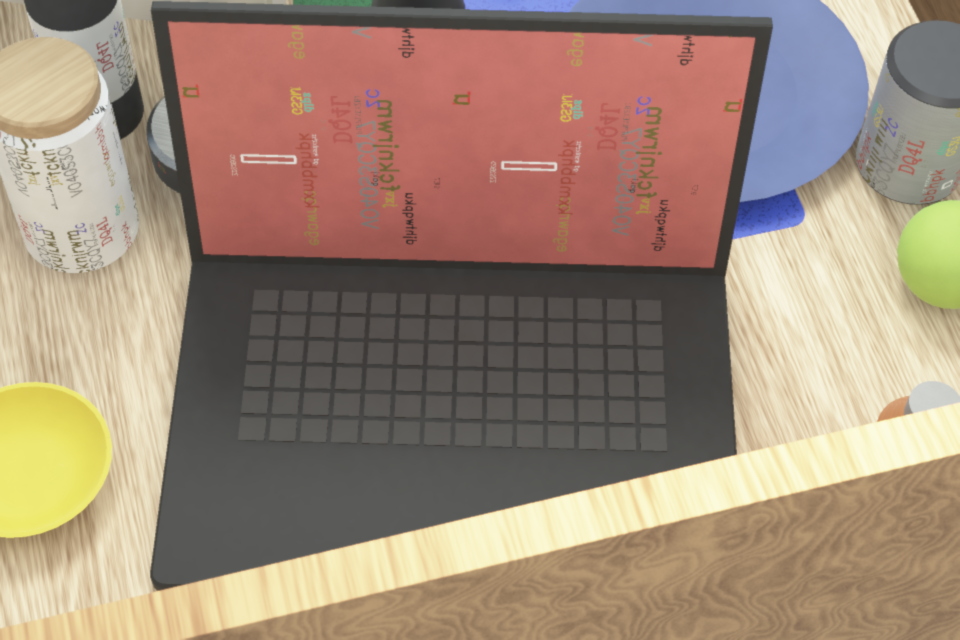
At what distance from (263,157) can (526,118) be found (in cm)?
16.4

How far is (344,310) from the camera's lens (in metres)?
1.132

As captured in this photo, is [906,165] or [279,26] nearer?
[279,26]

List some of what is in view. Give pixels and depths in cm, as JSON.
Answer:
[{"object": "jar", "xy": [63, 157], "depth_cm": 105.6}]

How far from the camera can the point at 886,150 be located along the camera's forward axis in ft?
3.832

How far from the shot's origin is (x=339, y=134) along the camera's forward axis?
106.0 cm

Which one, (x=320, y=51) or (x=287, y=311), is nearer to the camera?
(x=320, y=51)

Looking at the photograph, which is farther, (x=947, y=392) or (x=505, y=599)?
(x=947, y=392)

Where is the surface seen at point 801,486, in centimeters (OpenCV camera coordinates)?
(11.8, 6.1, 64.7)

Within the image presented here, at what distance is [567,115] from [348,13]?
0.146m

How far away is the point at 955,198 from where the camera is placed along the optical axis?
3.955ft

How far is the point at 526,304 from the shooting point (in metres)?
1.137

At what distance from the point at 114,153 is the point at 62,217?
0.172 feet

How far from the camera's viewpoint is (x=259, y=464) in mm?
1071

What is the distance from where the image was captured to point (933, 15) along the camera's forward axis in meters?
1.847

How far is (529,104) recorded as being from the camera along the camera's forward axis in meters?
1.038

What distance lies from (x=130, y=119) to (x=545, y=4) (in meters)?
0.315

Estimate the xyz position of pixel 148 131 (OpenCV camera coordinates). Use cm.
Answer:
(-22.3, -12.7, 118.5)
